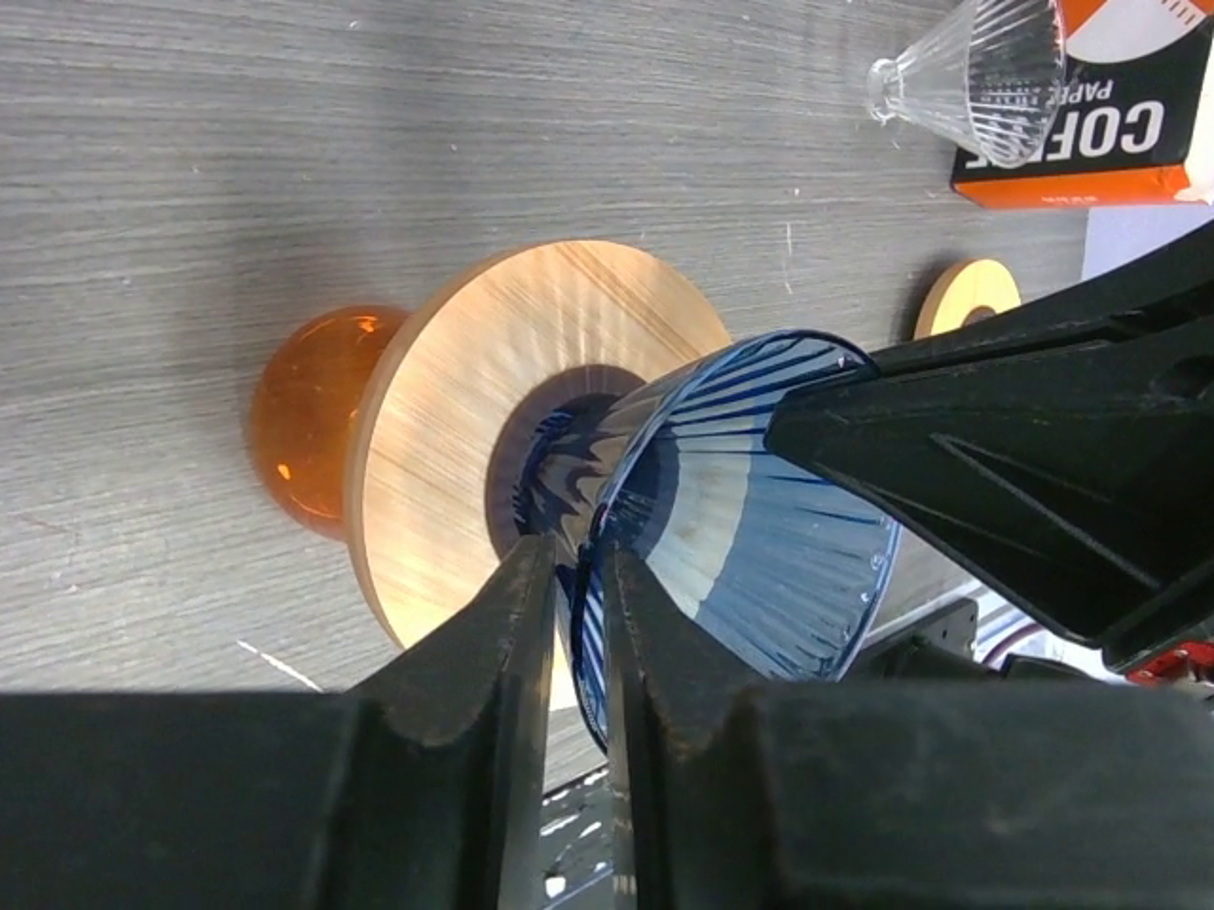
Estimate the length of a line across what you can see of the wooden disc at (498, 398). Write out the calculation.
Physical size ≈ 10.0 cm
Endpoints: (350, 547), (645, 252)
Apparent size = √((645 - 350)² + (547 - 252)²) = 417 px
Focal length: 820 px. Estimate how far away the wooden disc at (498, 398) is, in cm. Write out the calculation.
Distance from the camera = focal length × physical size / apparent size = 820 × 10.0 / 417 = 19.7 cm
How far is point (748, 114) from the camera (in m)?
0.411
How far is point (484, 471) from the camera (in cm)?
18.8
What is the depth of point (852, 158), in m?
0.467
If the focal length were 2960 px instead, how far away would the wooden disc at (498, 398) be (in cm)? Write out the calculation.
Distance from the camera = focal length × physical size / apparent size = 2960 × 10.0 / 417 = 71.0 cm
